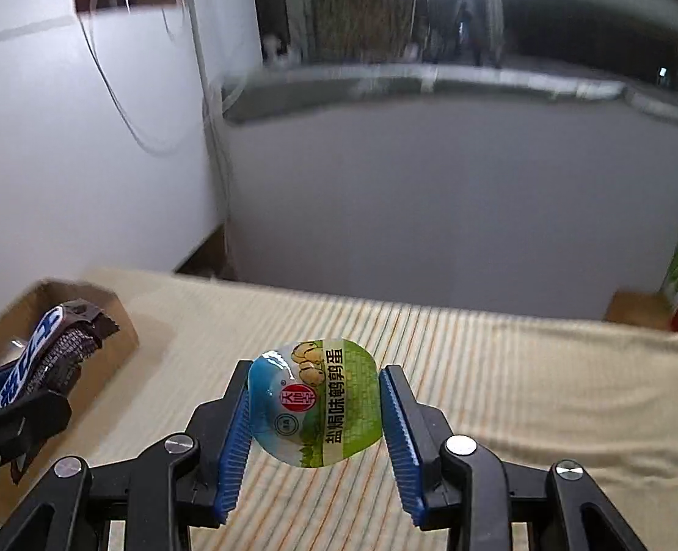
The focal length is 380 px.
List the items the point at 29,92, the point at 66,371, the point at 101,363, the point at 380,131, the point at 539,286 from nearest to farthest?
the point at 66,371 < the point at 101,363 < the point at 29,92 < the point at 380,131 < the point at 539,286

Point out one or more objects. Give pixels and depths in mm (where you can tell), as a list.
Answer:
- bar [52,350]
- cloth [496,380]: 285 mm
- cardboard box [110,343]

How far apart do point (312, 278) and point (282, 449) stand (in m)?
0.82

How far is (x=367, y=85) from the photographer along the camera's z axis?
24.77 inches

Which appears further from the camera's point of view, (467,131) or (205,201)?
(205,201)

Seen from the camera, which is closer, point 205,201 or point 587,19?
point 205,201

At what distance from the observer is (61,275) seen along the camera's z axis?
43.9 cm

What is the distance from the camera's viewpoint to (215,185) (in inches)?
31.99

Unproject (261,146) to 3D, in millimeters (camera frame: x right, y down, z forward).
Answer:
(-160, -273, 750)

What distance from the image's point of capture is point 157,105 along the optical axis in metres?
0.58

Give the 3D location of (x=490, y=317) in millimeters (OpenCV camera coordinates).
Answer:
(149, 41, 347)

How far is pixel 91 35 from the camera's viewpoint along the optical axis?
39.8 centimetres

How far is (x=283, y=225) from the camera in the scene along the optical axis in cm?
85.3

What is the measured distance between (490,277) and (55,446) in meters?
0.81

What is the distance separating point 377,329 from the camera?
34.8 centimetres

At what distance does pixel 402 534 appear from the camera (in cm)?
19.2

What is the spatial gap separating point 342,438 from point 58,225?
525mm

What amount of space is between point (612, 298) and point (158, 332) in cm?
91.9
